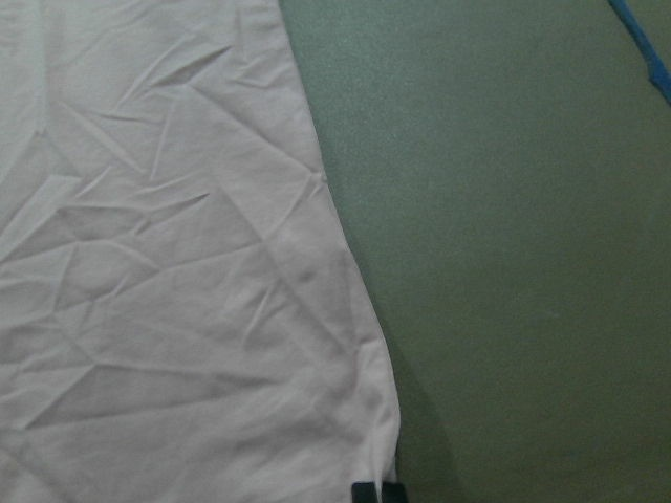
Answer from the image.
The distance between the lens and the point at (122, 130) is 21.2 cm.
The point at (143, 74) has a depth from the camera of 22.2 cm.
The point at (143, 74) lies at a distance from the point at (375, 105) of about 10.7 cm.
The range from the camera to the point at (375, 105) is 21.5 cm.
From the lens, the point at (458, 434) is about 16.9 cm away.
The picture puts the point at (448, 303) at a depth of 18.5 cm.
The point at (415, 123) is at a depth of 21.1 cm.
By my estimate, the point at (82, 141) is 21.1 cm from the camera.
